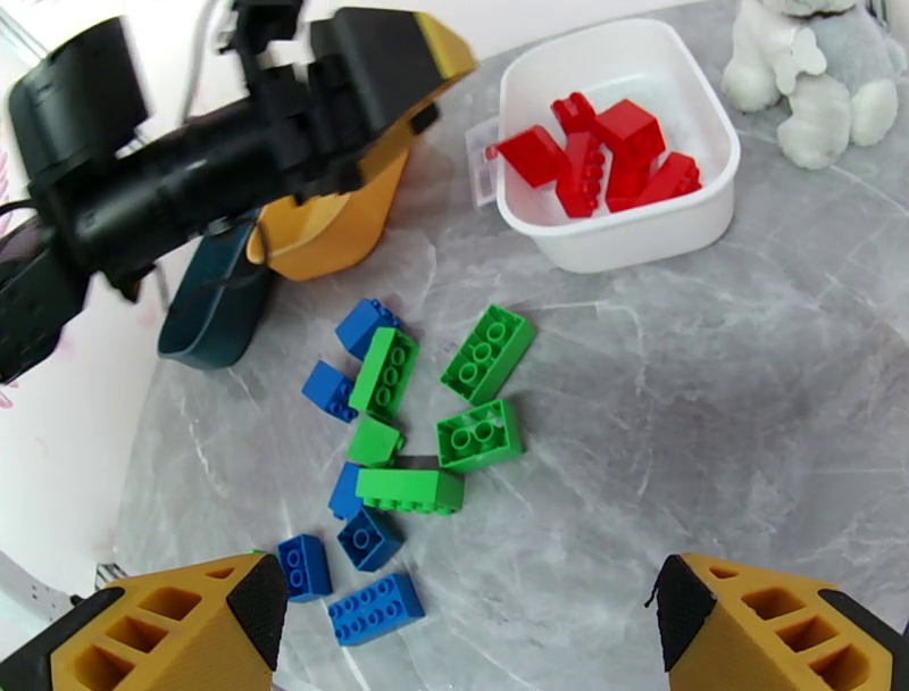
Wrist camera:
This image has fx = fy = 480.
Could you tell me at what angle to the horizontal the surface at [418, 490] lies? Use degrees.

1 degree

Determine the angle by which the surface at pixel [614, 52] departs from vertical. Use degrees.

10 degrees

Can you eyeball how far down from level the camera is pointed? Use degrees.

48 degrees

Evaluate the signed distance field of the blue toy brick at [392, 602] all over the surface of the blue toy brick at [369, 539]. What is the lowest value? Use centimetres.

1.4 cm

